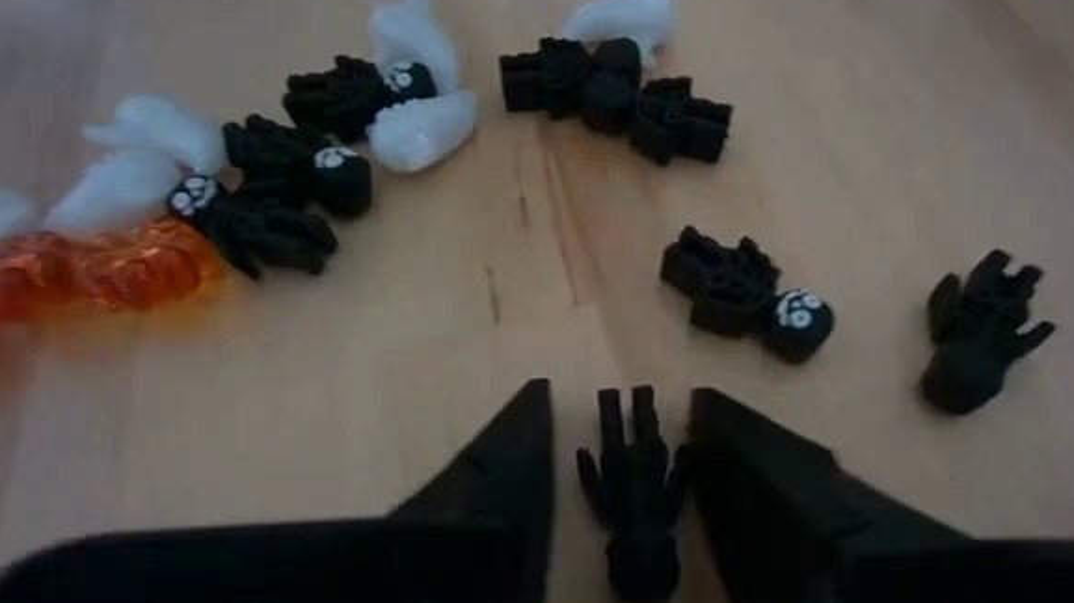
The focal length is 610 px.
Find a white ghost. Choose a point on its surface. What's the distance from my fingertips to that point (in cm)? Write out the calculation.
Where the fingertips would meet: at (652, 420), depth ≈ 11.0 cm
White ghost: at (155, 123), depth ≈ 12.7 cm
Ahead = object depth − fingertip depth = 12.7 − 11.0 = 1.7 cm
Right of the fingertips ≈ -10.4 cm
Down from the fingertips ≈ -6.0 cm
Straight-line distance = √(ahead² + right² + down²) = √(1.7² + (-10.4)² + (-6.0)²) = 12.1 cm
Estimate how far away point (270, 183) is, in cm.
12.2
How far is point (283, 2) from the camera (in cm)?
16.1
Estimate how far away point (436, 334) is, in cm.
11.8
